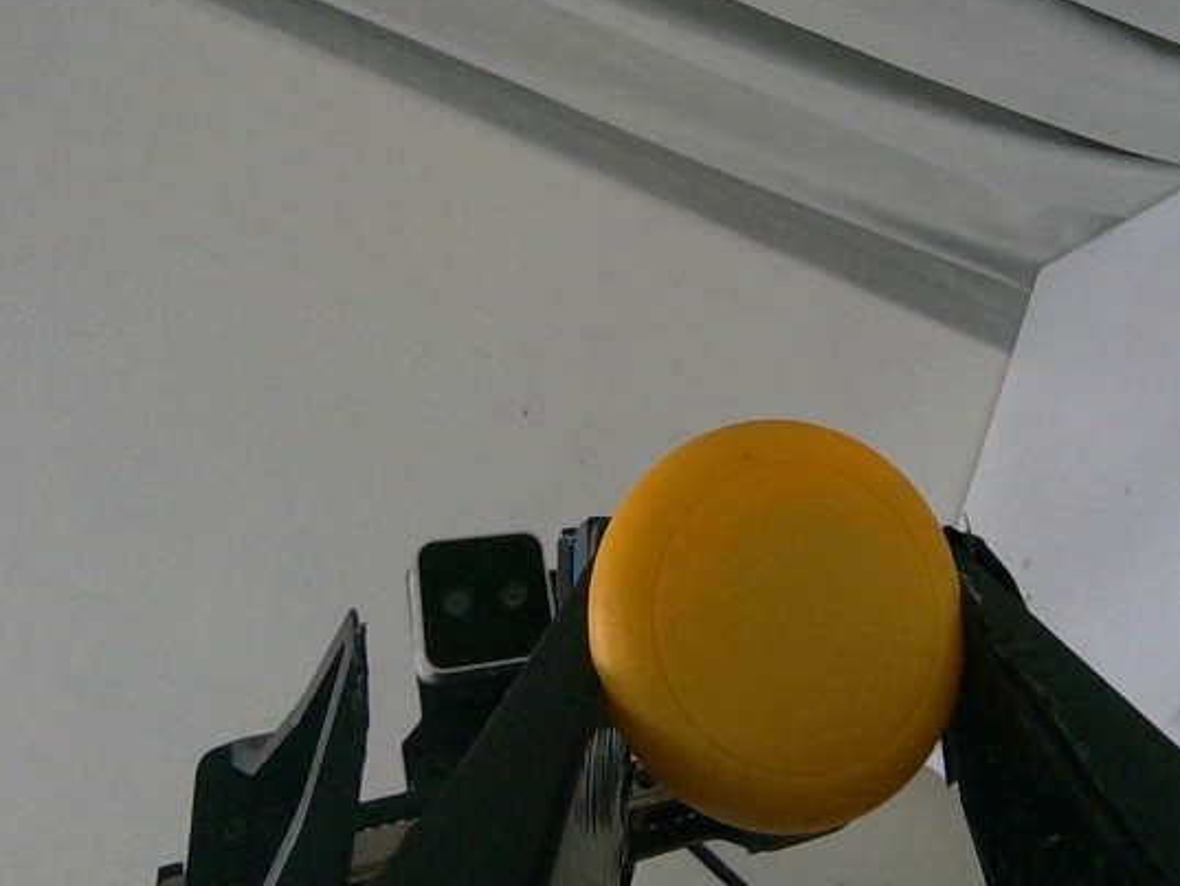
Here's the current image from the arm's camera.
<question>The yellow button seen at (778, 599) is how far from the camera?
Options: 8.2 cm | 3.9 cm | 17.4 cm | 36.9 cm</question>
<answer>8.2 cm</answer>
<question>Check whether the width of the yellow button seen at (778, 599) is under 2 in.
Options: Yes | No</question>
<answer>Yes</answer>
